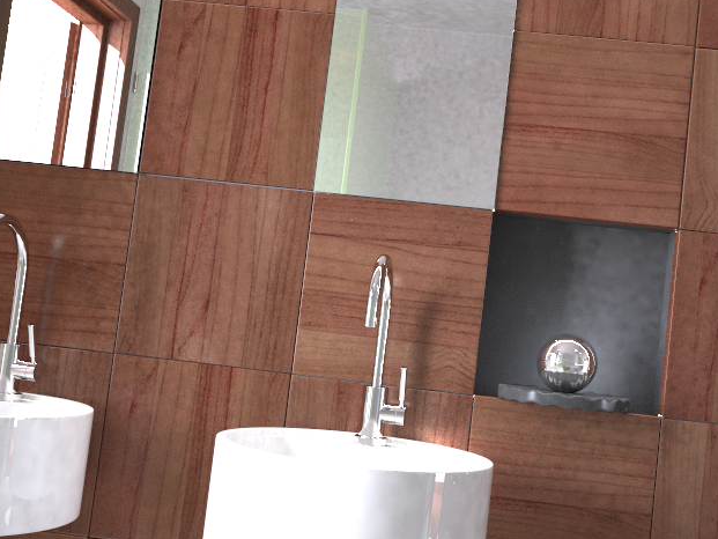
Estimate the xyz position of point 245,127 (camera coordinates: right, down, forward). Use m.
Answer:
(-0.20, -0.25, 1.82)

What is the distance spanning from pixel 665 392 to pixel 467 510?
1.55 ft

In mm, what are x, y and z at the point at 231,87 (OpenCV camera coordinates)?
(-224, -323, 1832)

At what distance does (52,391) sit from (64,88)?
1.76 feet

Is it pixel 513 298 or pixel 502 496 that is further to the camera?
pixel 513 298

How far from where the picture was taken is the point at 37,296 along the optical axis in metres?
1.86

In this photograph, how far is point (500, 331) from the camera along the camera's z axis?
1.85 metres

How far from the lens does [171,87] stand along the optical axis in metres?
1.85

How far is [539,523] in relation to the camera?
1.71 metres

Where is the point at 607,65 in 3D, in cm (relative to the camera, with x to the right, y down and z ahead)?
(43, -35, 174)

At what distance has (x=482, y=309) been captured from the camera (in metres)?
1.75

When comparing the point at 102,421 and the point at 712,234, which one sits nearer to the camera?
the point at 712,234

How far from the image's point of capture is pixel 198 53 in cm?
184

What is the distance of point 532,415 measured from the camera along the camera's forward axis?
1721mm

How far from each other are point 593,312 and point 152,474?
2.71 ft

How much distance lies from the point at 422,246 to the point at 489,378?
281 millimetres

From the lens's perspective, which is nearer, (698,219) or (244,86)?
(698,219)

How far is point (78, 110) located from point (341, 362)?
0.65m

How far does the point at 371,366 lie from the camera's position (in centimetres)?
176

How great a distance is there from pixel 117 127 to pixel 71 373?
439 mm

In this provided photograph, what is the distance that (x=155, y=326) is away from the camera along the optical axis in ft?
5.98
